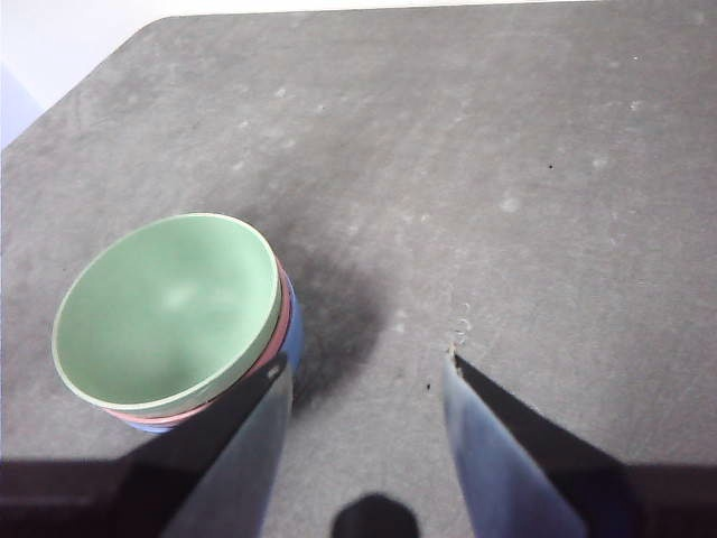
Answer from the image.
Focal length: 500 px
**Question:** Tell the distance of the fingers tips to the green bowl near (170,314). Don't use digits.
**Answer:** thirty-two centimetres

